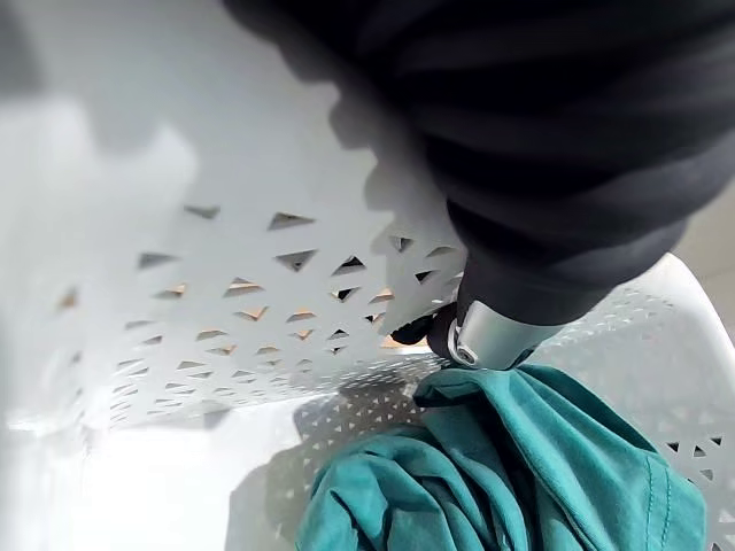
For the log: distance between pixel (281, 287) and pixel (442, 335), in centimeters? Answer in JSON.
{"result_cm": 7.1}

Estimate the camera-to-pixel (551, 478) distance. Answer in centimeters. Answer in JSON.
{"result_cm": 13.8}

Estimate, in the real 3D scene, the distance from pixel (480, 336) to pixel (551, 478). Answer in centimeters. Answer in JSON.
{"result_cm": 8.5}

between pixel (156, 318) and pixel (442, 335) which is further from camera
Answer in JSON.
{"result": "pixel (442, 335)"}

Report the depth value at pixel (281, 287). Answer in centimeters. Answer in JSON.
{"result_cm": 7.7}

